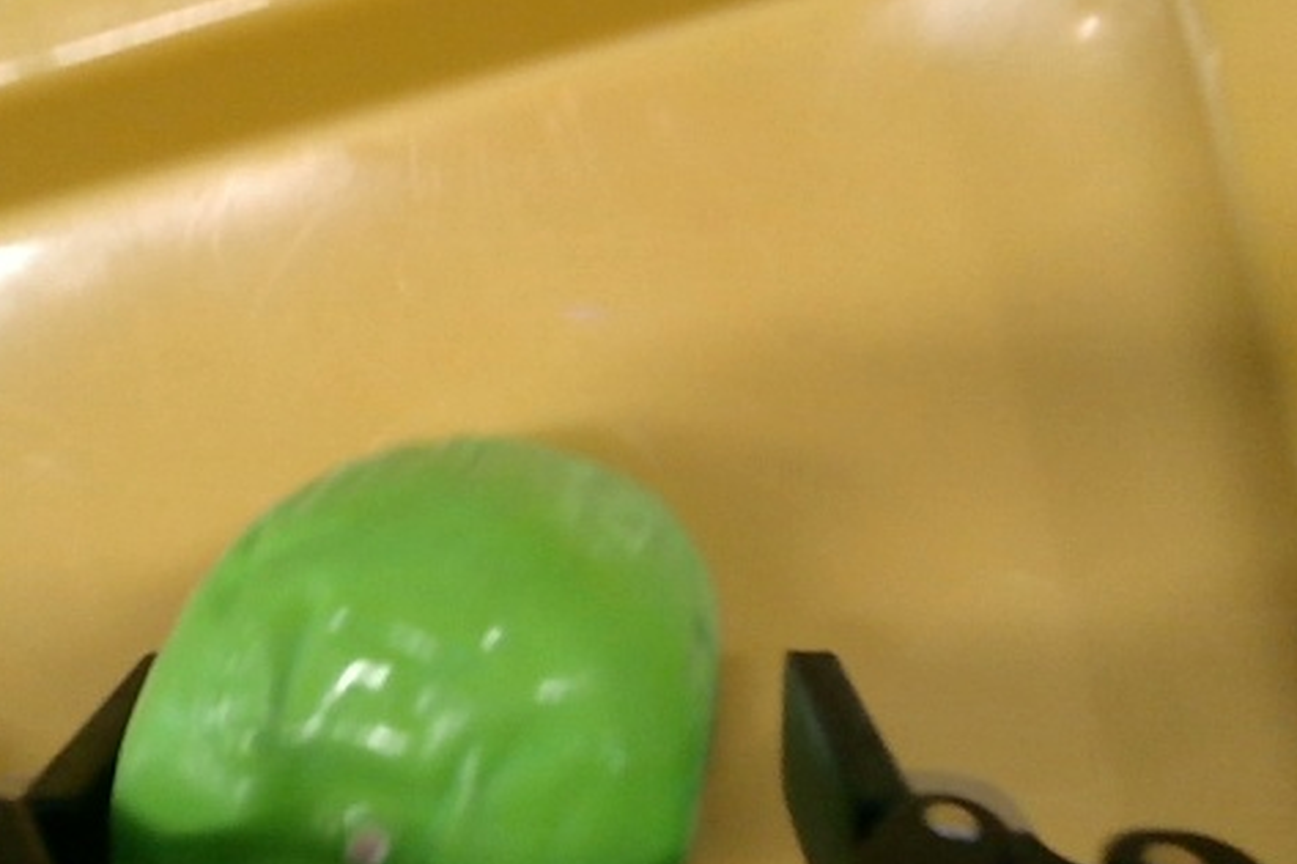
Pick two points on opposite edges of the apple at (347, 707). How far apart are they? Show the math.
True size ~ 6.5 cm
Edges: (138, 707), (714, 707)
Size in the image = 714 - 138 = 576 px
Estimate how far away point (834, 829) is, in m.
0.12
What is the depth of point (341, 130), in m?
0.17
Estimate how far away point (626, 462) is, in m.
0.17
